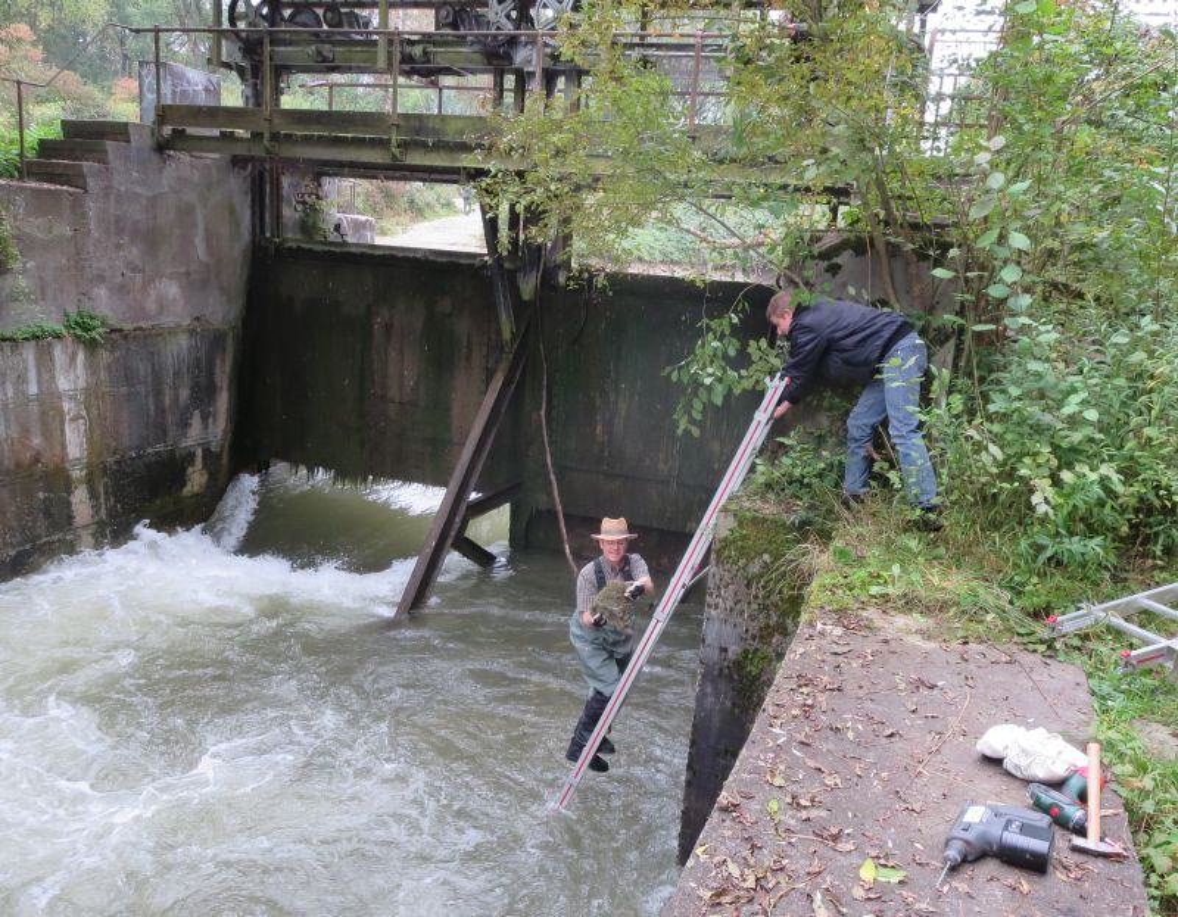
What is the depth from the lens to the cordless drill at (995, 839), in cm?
253.7
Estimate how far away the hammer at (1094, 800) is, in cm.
254.6
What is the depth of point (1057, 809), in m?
2.676
